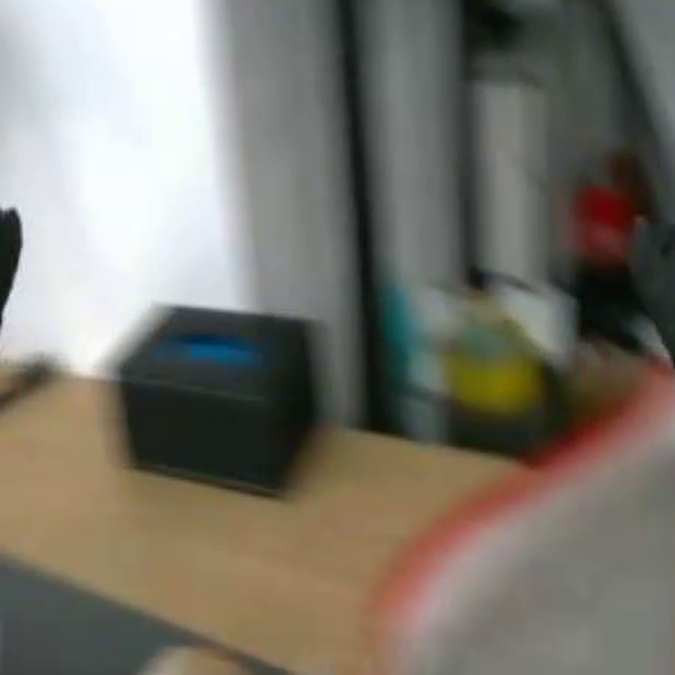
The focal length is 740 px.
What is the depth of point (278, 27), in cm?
85.2
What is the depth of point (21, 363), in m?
1.046
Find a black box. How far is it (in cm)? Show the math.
Pixel: (215, 384)
Endpoints: (119, 390), (315, 408)
Size in the image = √((315 − 119)² + (408 − 390)²) = 197 px
Physical size ≈ 20.5 cm
Depth = focal length × physical size / size in the image = 740 × 20.5 / 197 = 77.0 cm
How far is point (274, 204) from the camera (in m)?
0.876
